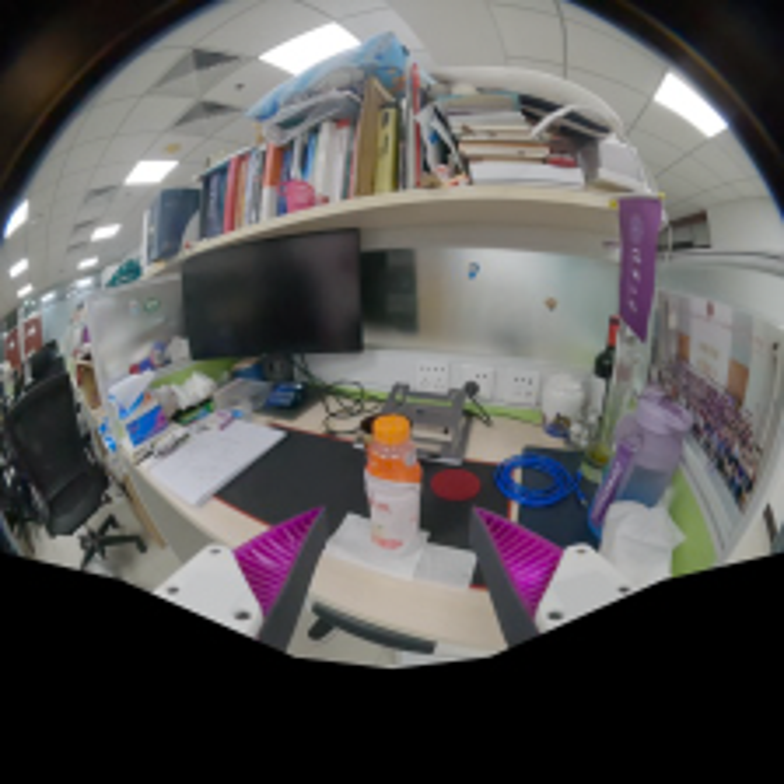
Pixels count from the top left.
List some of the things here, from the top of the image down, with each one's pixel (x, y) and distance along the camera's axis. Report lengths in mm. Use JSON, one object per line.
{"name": "book", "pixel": [390, 134], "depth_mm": 444}
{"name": "book", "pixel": [327, 138], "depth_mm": 470}
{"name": "book", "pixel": [498, 148], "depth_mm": 356}
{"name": "book", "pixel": [271, 173], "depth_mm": 541}
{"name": "book", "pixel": [484, 173], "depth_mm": 385}
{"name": "black computer monitor", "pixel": [278, 295], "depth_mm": 733}
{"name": "dark wine bottle", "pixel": [603, 365], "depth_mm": 549}
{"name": "white paper notebook", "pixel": [211, 460], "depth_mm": 568}
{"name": "orange capped bottle", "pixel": [393, 474], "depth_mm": 320}
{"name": "black desk mat", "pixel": [299, 474], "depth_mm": 550}
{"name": "red round coaster", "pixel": [449, 484], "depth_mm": 510}
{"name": "blue coiled cable", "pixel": [565, 484], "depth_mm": 462}
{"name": "black desk mat", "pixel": [565, 523], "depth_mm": 387}

